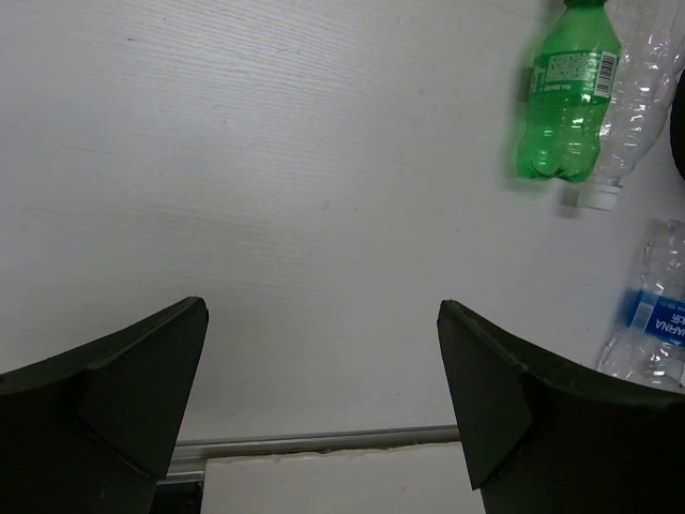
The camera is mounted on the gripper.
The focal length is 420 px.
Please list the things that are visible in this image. Visible are a green plastic bottle, two clear plastic bottles, a partly visible black object, two dark gripper fingers, a metal strip and a pale surface.
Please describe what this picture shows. The picture shows two dark gripper fingers over a pale surface, with several plastic bottles lying towards the right side and a metal strip running along the bottom.
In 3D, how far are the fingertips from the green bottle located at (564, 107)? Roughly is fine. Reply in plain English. Estimated at 292mm.
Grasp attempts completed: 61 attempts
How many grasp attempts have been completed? A total of 61 grasp attempts have been completed.
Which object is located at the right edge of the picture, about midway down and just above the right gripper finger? It is a clear plastic bottle with a blue label.
